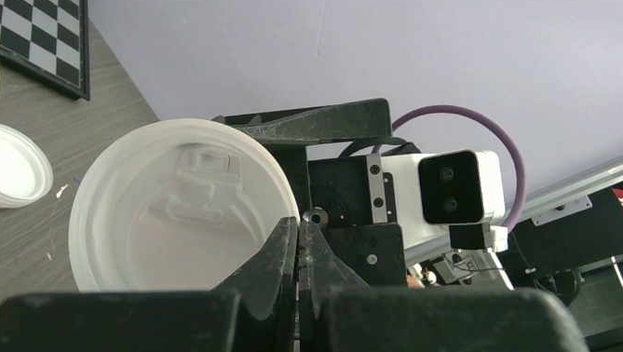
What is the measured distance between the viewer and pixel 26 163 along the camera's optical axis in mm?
429

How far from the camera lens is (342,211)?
25.2cm

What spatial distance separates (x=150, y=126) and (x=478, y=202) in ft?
0.58

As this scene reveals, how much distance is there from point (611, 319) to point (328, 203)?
518.1 centimetres

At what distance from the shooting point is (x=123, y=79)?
27.75 inches

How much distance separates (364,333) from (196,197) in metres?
0.14

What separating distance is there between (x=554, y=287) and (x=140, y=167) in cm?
95.7

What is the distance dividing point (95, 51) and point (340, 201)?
0.61 m

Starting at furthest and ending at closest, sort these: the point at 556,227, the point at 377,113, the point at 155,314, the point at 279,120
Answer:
1. the point at 556,227
2. the point at 377,113
3. the point at 279,120
4. the point at 155,314

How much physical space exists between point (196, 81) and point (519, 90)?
56.8cm

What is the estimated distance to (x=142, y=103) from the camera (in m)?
0.72

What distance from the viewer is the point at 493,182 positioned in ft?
0.77

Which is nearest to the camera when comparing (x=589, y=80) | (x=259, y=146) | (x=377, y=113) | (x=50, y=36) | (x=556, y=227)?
(x=259, y=146)

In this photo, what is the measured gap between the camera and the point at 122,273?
161mm

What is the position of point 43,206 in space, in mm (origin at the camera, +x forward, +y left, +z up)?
(453, 310, -35)

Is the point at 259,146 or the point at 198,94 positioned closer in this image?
the point at 259,146

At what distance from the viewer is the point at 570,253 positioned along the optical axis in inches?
33.59

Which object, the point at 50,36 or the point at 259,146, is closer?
the point at 259,146

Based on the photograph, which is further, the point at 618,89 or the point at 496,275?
the point at 496,275

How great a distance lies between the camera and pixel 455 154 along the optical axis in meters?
0.24

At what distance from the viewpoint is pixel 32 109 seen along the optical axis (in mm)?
498

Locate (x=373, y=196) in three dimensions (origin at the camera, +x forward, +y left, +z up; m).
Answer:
(0.245, -0.038, -0.013)

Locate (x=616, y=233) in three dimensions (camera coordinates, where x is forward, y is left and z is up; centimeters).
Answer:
(82.1, -61.8, -11.7)
